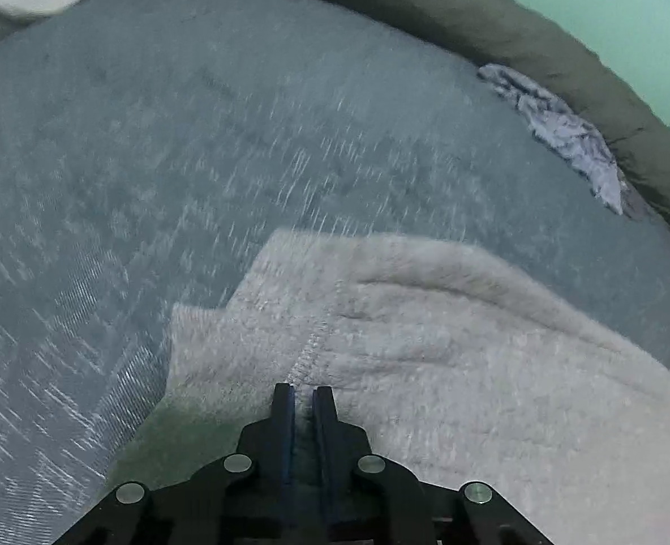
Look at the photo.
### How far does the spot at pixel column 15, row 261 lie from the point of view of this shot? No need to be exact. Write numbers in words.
Twelve centimetres.

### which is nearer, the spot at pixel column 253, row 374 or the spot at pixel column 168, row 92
The spot at pixel column 253, row 374.

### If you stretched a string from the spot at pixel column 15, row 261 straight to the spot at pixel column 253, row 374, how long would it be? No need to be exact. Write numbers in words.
Fourteen centimetres.

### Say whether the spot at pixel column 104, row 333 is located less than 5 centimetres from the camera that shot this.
No.

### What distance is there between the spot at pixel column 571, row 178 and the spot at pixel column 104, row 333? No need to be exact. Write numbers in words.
Fifty-three centimetres.

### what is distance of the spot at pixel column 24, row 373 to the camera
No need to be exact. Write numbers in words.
Ten centimetres.

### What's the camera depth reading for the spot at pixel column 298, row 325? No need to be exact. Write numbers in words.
Thirteen centimetres.

